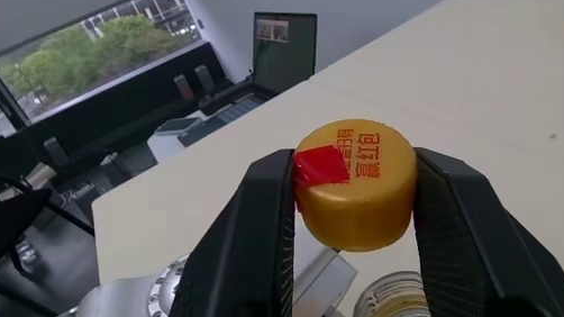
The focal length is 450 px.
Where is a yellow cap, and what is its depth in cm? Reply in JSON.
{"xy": [357, 186], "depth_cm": 8.7}
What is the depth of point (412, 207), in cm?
9.4
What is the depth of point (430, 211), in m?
0.084
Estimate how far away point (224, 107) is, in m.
1.188
